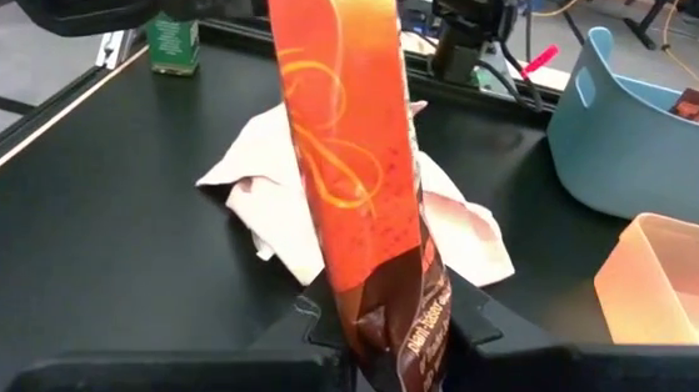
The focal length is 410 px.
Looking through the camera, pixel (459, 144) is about 445 mm away.
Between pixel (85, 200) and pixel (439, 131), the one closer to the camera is pixel (85, 200).
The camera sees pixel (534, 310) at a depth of 302 mm.
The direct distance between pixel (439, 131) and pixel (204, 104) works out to 252 mm.
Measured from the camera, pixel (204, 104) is 409 mm away.
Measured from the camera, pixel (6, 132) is 329 mm away.
